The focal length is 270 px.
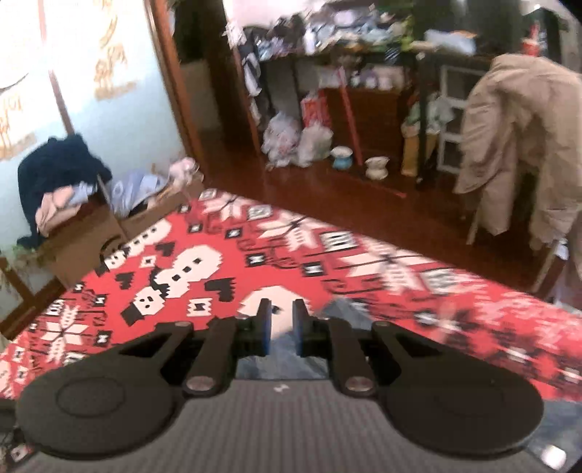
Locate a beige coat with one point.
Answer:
(517, 146)

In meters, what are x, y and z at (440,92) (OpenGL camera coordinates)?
(0.875, 0.805, -1.122)

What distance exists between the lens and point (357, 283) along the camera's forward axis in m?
0.244

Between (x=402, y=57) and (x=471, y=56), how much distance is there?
404 mm

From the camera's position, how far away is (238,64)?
1.531 metres

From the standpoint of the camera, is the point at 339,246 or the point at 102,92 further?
the point at 102,92

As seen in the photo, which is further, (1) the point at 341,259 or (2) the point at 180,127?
(2) the point at 180,127

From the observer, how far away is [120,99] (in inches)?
46.67

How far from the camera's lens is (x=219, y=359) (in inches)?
2.59

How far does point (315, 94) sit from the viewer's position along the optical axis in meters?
1.512

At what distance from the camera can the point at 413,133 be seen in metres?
1.166

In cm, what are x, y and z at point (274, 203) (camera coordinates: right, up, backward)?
(-3.4, 18.3, -135.3)

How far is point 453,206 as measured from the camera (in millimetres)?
1098

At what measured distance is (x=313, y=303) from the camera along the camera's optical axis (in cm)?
23.4

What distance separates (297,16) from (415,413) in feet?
6.455

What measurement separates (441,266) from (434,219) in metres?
0.968

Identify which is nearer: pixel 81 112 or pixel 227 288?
pixel 227 288

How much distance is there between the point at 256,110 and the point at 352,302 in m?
1.921
